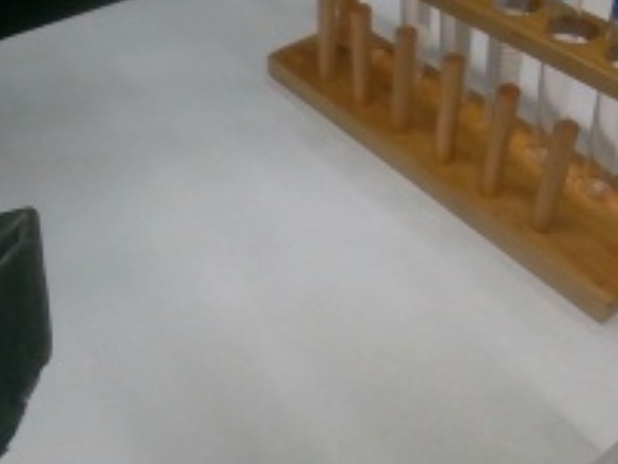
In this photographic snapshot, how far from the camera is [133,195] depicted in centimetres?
34.3

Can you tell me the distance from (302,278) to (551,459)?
123mm

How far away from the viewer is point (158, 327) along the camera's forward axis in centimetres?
28.6

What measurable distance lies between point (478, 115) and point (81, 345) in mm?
227

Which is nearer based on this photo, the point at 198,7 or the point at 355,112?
the point at 355,112

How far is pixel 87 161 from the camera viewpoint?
0.363m

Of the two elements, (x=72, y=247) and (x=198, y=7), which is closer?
(x=72, y=247)

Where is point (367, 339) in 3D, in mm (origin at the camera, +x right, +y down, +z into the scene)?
(24, 44, 278)

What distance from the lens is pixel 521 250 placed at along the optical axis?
0.973ft

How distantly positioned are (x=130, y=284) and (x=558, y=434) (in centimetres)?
18.7

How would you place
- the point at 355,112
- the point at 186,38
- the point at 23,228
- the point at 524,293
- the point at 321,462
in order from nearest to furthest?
the point at 23,228
the point at 321,462
the point at 524,293
the point at 355,112
the point at 186,38

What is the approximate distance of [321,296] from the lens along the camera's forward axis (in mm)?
295

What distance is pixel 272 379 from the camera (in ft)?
0.876

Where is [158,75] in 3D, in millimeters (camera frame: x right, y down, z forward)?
(-95, -100, 419)

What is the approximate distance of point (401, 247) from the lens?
1.022ft

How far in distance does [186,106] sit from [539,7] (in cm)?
20.6

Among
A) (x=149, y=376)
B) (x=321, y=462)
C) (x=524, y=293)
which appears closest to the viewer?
(x=321, y=462)

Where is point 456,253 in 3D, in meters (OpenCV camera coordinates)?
(0.068, 0.010, 0.309)

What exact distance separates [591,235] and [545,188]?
3.6 cm

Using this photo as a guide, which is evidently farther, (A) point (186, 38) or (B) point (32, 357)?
(A) point (186, 38)

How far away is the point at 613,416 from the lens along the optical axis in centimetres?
25.2

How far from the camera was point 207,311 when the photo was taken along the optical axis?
11.44 inches

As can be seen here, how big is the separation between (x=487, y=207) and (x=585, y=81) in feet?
0.234
